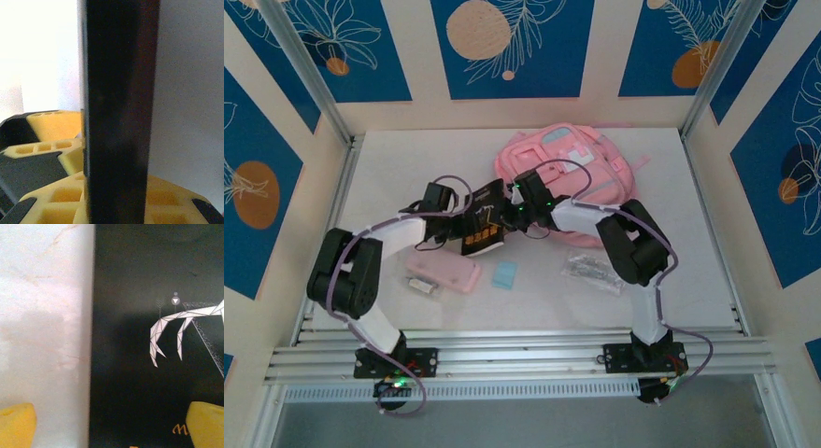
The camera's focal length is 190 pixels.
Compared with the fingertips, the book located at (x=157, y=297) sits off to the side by 21 mm to the right.
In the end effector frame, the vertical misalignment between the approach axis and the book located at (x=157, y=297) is 52 mm up.
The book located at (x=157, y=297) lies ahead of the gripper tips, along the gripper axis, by 19 mm.
